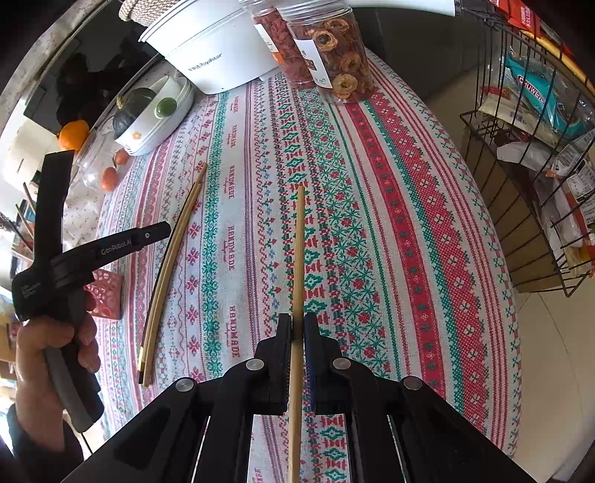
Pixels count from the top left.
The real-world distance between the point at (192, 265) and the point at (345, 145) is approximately 18 centimeters.
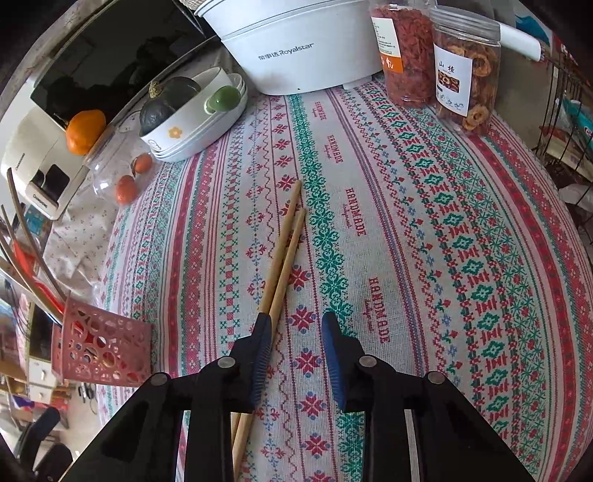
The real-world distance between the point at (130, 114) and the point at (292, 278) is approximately 39 centimeters.
